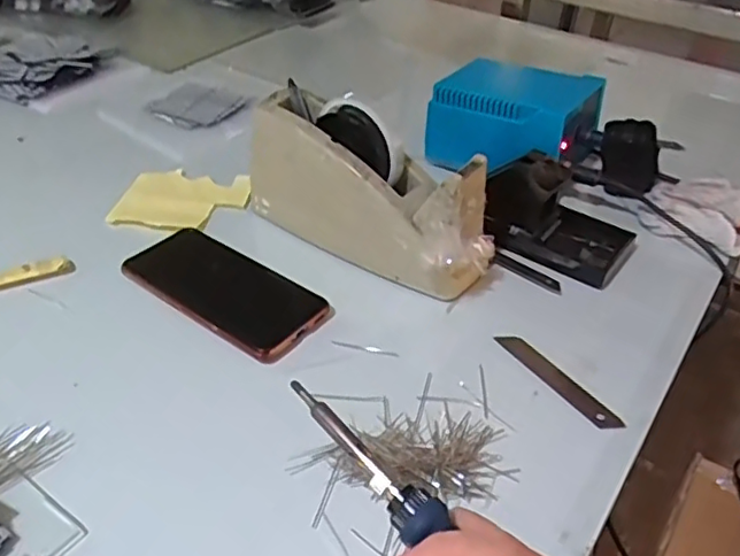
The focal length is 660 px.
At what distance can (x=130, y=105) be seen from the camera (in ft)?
2.492

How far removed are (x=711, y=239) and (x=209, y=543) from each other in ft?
1.584

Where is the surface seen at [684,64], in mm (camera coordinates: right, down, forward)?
(474, -322, 994)

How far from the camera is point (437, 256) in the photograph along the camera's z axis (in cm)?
47.8

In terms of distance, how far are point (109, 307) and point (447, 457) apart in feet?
0.899

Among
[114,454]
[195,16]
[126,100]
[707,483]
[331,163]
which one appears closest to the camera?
[114,454]

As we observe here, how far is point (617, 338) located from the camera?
50.2 centimetres

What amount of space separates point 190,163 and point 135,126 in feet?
0.342

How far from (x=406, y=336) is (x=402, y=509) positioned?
0.212 meters

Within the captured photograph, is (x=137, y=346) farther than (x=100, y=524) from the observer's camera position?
Yes

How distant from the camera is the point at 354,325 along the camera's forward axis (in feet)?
1.584

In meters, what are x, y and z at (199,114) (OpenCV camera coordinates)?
(-0.192, -0.184, 0.743)

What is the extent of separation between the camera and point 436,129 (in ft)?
2.185

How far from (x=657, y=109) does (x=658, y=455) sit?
0.709m

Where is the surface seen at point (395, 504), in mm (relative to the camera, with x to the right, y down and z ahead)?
(11, 96, 279)

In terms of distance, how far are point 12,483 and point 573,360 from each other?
36.5cm

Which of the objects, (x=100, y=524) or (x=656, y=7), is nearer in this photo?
(x=100, y=524)

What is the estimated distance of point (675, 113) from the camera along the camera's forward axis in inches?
41.09

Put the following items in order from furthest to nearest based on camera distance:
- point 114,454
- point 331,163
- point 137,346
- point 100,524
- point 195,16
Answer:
point 195,16 → point 331,163 → point 137,346 → point 114,454 → point 100,524

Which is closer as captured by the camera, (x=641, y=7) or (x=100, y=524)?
(x=100, y=524)

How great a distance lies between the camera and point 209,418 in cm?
42.3

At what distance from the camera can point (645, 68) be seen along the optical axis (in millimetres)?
1030

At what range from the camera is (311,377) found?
450 millimetres
